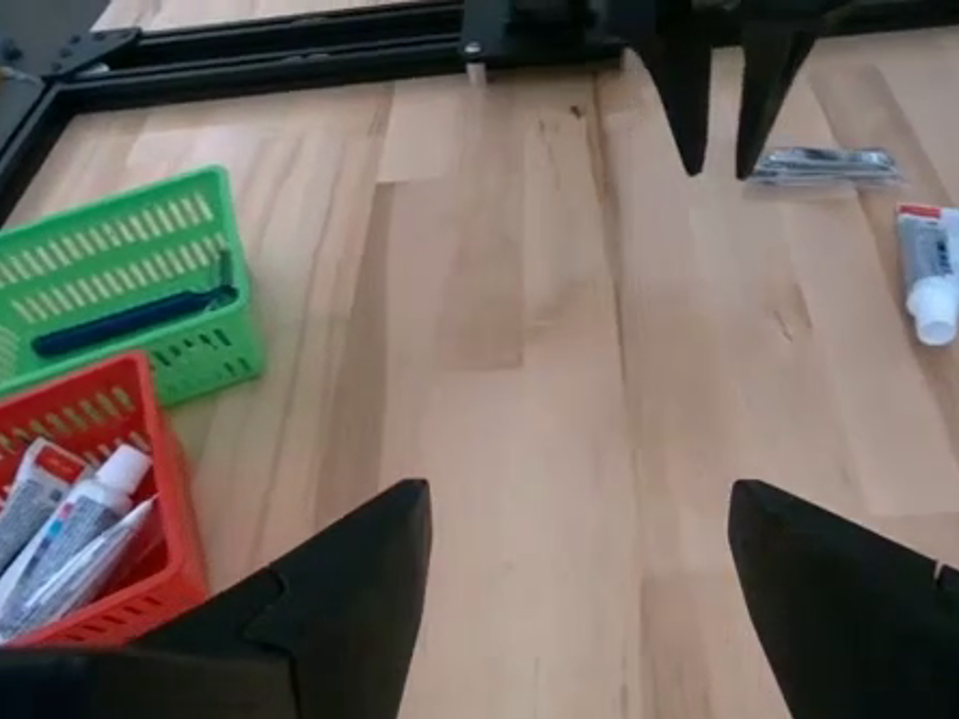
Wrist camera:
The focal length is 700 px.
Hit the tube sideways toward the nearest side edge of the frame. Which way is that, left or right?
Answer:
Right
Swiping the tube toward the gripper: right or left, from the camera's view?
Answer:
Left
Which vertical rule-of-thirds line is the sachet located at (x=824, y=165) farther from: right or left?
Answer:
Left
